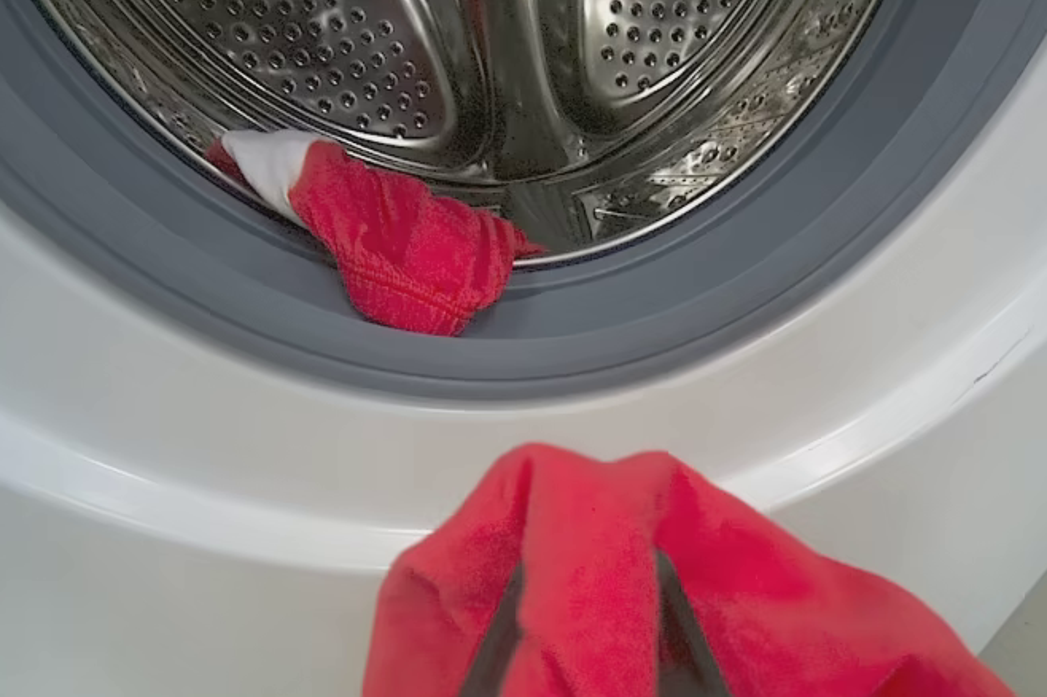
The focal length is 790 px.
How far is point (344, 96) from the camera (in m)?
0.481
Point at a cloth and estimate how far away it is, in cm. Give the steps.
Location: (422, 250)
Endpoints: (237, 179), (498, 296)
Apparent size = √((498 - 237)² + (296 - 179)²) = 286 px
Real size ≈ 10.0 cm
Depth = focal length × real size / apparent size = 790 × 10.0 / 286 = 27.6 cm
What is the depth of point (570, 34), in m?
0.490
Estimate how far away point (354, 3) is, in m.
0.453
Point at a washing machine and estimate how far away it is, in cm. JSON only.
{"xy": [910, 131], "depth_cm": 24.2}
